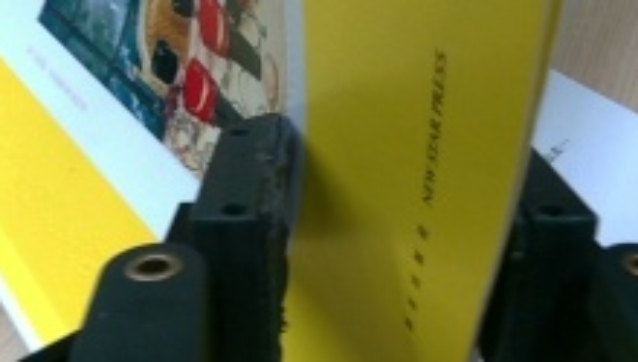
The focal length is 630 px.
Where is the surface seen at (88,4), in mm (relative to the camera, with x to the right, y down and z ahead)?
(-71, -55, 193)

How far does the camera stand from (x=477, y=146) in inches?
2.93

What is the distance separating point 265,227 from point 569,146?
11.3cm

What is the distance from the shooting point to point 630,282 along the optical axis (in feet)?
0.233

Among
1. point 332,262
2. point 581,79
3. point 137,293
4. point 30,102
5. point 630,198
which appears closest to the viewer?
point 137,293

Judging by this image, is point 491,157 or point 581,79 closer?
point 491,157

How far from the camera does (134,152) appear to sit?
0.180 meters

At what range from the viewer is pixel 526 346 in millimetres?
82

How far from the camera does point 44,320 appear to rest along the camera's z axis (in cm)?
15.9

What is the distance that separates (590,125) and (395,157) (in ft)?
0.345

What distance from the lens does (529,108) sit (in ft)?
0.226

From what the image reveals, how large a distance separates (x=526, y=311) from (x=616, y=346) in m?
0.014

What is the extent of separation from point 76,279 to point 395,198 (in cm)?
11.0

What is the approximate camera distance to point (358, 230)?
94 mm

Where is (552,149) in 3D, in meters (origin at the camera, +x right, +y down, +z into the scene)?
(0.062, -0.008, 0.165)

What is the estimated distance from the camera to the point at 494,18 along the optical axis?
2.66 inches

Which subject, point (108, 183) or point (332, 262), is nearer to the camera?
point (332, 262)

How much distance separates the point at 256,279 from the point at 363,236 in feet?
0.066

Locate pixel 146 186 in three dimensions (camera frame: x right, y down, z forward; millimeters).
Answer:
(-48, 2, 174)

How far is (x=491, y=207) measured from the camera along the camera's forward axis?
76mm

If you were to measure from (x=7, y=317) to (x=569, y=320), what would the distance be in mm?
140

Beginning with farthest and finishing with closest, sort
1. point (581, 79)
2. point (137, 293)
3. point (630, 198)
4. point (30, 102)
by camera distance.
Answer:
1. point (30, 102)
2. point (581, 79)
3. point (630, 198)
4. point (137, 293)
